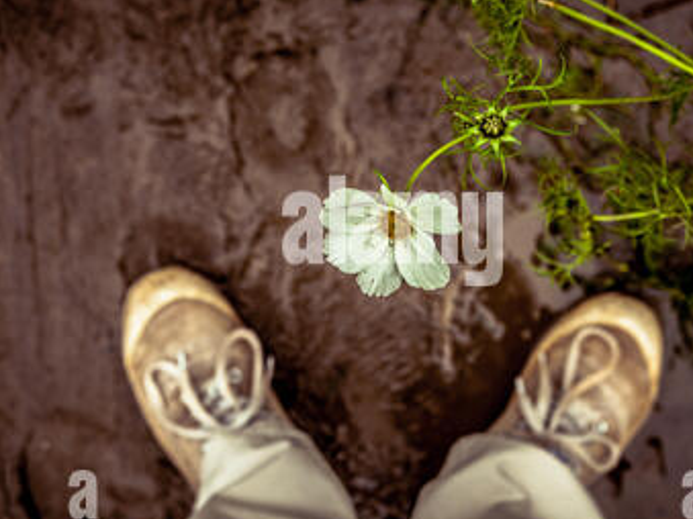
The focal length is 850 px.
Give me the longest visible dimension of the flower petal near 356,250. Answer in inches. Around 1.4 inches.
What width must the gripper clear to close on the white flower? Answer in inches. Around 2.4 inches.
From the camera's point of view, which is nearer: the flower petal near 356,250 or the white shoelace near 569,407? The flower petal.
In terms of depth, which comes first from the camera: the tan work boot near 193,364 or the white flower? The white flower.
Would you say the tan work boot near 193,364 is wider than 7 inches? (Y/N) N.
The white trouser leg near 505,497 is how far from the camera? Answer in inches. Around 27.4 inches.
